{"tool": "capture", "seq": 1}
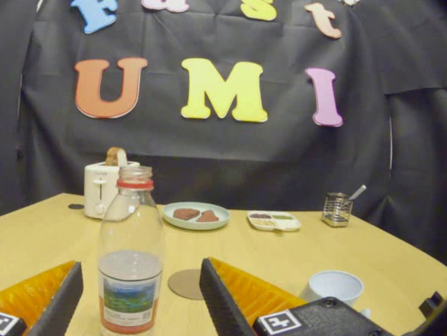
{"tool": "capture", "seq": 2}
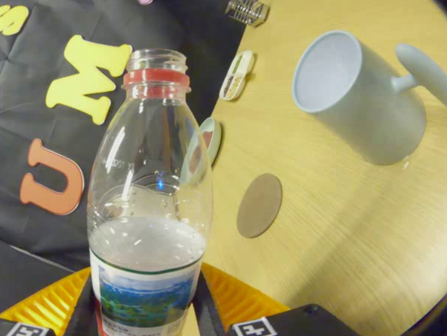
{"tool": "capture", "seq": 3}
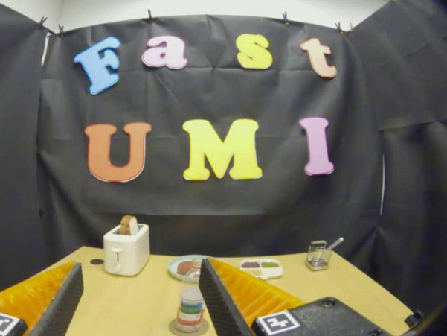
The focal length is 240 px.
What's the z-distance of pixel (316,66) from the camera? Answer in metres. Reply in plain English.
Pixel (316,66) sits about 1.123 m away.

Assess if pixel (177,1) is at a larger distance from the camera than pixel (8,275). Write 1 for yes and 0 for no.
1

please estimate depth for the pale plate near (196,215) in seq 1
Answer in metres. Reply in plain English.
I'd say 0.659 m.

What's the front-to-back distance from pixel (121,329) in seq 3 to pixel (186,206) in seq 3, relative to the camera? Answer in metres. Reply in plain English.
About 0.614 m further away.

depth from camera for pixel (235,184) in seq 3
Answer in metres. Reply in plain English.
Approximately 1.036 m.

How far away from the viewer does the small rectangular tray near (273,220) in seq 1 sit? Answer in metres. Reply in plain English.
Depth: 0.670 m.

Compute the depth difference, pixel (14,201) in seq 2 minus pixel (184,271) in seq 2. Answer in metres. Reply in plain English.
The gap is 0.655 m.

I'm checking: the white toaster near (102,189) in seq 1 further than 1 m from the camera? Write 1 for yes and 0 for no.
0

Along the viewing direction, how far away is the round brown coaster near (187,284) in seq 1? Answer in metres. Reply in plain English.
Approximately 0.333 m.

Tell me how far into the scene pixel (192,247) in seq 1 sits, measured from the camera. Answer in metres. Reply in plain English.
Depth: 0.484 m.

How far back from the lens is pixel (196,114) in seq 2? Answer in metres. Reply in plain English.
It's 0.787 m away.

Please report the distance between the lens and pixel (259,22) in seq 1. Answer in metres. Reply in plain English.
Pixel (259,22) in seq 1 sits about 0.883 m away.

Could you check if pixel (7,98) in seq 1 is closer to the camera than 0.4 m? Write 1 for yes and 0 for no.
0

